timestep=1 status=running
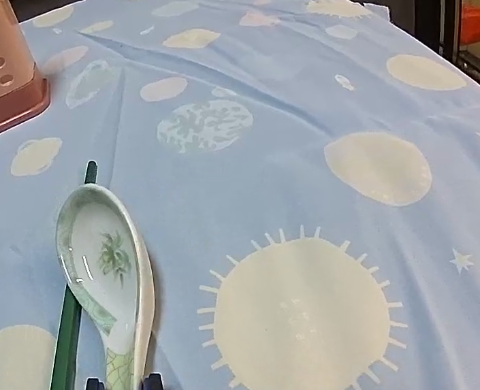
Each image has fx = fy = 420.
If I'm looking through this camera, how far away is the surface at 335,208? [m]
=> 0.170 meters
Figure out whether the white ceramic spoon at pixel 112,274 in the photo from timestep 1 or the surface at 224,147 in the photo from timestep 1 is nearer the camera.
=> the white ceramic spoon at pixel 112,274 in the photo from timestep 1
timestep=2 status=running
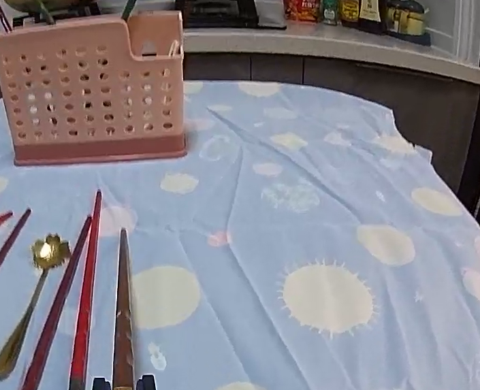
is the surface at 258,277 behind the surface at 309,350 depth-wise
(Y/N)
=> Y
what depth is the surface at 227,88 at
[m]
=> 0.640 meters
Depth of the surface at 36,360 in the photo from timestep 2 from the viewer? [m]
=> 0.192 meters
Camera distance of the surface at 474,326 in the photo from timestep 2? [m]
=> 0.248 meters
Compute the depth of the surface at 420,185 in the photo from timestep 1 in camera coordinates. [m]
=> 0.178 meters
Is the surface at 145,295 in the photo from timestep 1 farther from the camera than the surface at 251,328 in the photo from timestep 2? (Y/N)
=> N
